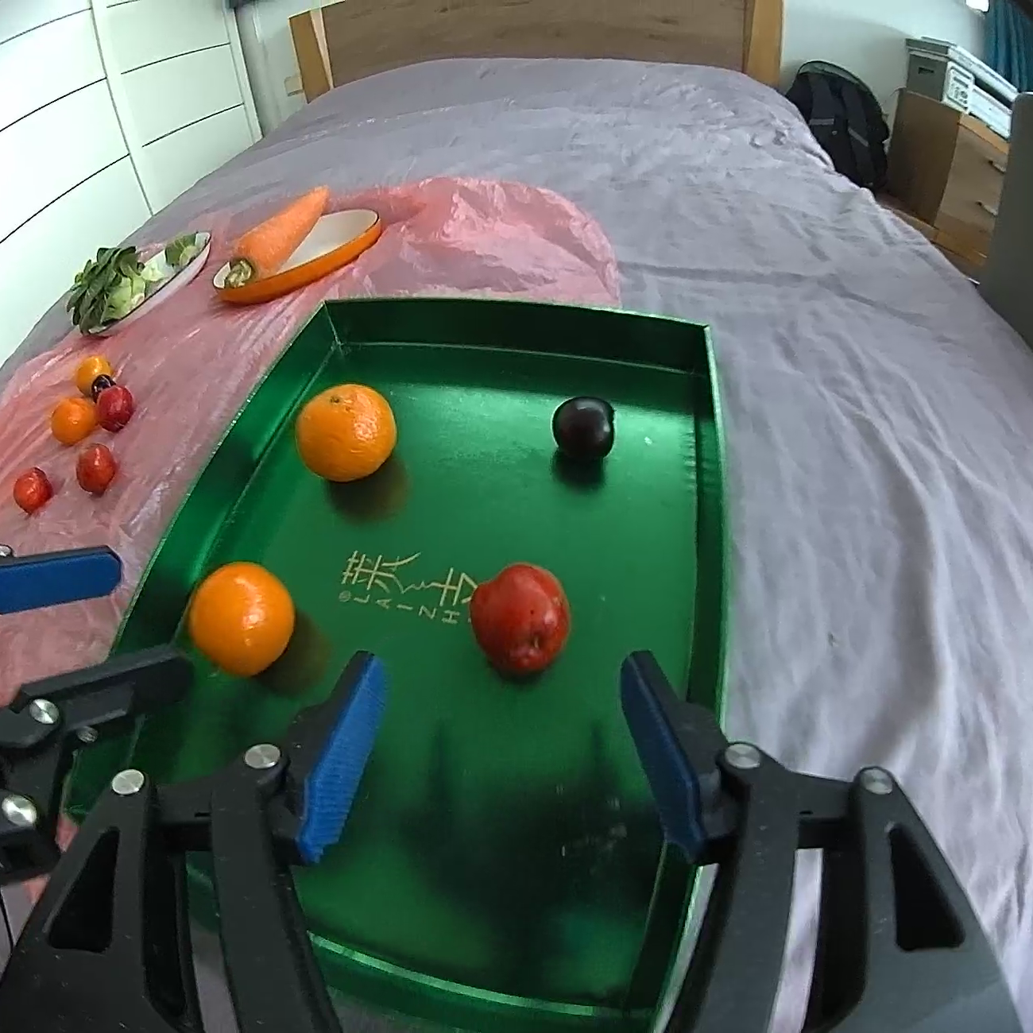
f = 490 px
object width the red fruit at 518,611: 3 cm
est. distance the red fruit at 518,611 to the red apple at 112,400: 34 cm
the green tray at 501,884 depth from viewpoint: 13 cm
